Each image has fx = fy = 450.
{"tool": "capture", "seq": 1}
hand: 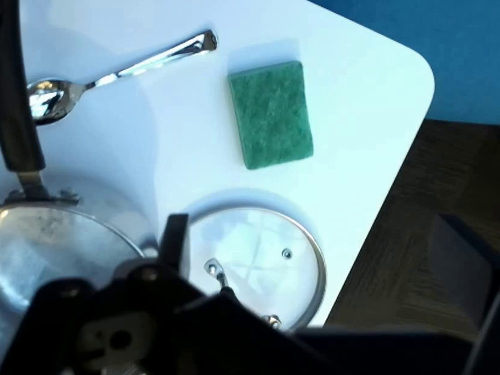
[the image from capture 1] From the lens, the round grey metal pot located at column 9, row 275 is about 38 cm away.
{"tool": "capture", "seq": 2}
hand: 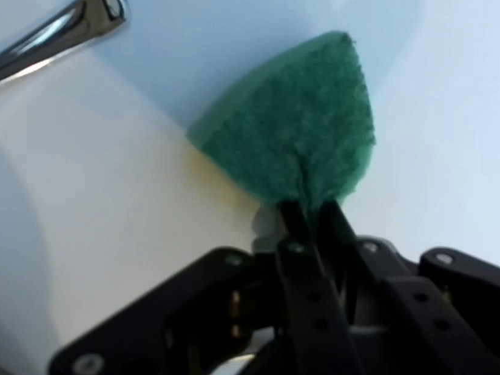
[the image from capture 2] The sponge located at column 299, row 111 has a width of 6 cm.
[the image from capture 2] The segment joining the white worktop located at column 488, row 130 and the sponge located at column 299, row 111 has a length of 9 cm.
